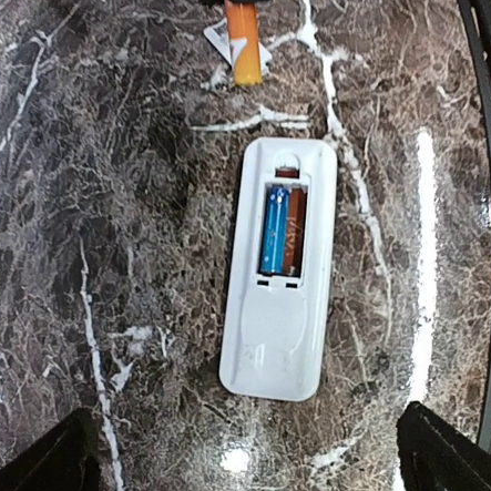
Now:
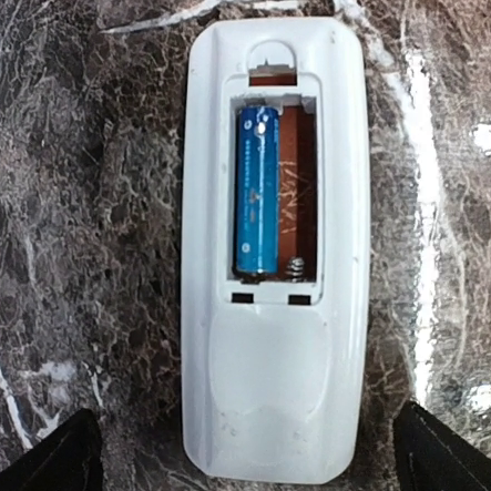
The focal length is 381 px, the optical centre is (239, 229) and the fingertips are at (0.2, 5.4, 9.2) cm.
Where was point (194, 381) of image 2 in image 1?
[231, 329]
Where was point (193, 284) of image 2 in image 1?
[236, 275]
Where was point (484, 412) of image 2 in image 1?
[406, 377]
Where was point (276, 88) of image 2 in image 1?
[288, 179]
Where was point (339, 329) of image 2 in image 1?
[311, 304]
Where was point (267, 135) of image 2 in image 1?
[282, 203]
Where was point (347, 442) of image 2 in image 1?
[314, 371]
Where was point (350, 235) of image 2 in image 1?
[320, 256]
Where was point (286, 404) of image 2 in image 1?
[280, 342]
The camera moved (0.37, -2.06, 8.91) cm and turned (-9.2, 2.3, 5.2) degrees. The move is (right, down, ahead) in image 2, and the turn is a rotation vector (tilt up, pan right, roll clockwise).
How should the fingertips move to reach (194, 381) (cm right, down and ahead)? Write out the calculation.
Same point in image 1: (231, 329)
Lens distortion: large, but it mostly cancels out here
Corrected for the turn = (231, 329) rotated by (9.2, -2.3, -5.2) degrees = (222, 267)
Disparity in y = 267 - 381 = -114 px
Pixels from centre = 267 - 229 = 38 px
Depth = (focal length · move down - pixels from centre · move ahead) / disparity = (381 · (-2.06) - 38 · 8.91) / (-114) = (-784.86 - 338.58) / (-114) = -1123.44 / (-114) = 9.9 cm
Right of the camera ≈ -1.2 cm
Down from the camera ≈ 4.2 cm
From the fingertips = (right, down, depth) - fingertips = (-1.2, 4.2, 9.9) - (0.2, 5.4, 9.2) = (-1.4, -1.2, 0.7) cm
Would the fingertips close on that exact spot? maybe
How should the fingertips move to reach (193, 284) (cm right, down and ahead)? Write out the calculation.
Same point in image 1: (236, 275)
Lens distortion: small
Corrected for the turn = (236, 275) rotated by (9.2, -2.3, -5.2) degrees = (222, 214)
Disparity in y = 214 - 284 = -70 px
Pixels from centre = 214 - 229 = -15 px
Depth = (focal length · move down - pixels from centre · move ahead) / disparity = (381 · (-2.06) - (-15) · 8.91) / (-70) = (-784.86 - (-133.65)) / (-70) = -651.21 / (-70) = 9.3 cm
Right of the camera = (x - centre x) · depth / focal length = (193 - 239) · 9.3 / 381 = -1.1 cm
Down from the camera = (y - centre y) · depth / focal length = (284 - 229) · 9.3 / 381 = 1.3 cm
From the fingertips = (right, down, depth) - fingertips = (-1.1, 1.3, 9.3) - (0.2, 5.4, 9.2) = (-1.3, -4.1, 0.1) cm
Would the fingertips close on that exact spot? no
